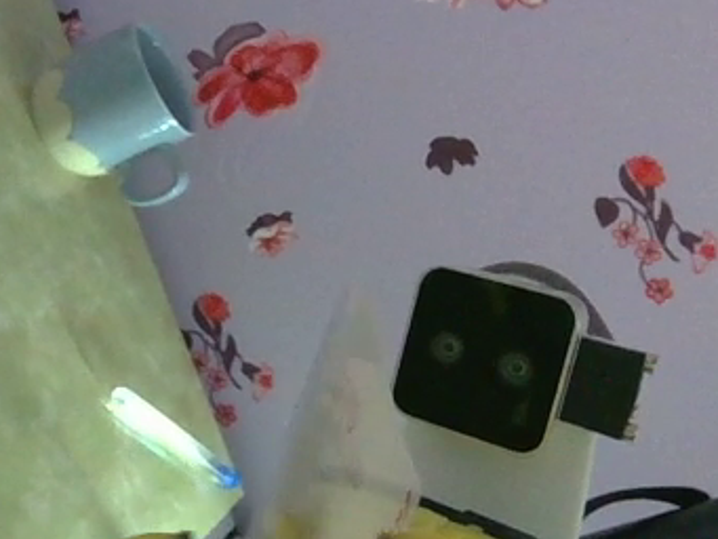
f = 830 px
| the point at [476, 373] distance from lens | 21.7 centimeters. |
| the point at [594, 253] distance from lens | 68.7 centimeters. |
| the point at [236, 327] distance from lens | 72.1 centimeters. |
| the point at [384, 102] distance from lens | 70.2 centimeters. |
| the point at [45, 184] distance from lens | 54.7 centimeters. |
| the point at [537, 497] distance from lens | 21.2 centimeters. |
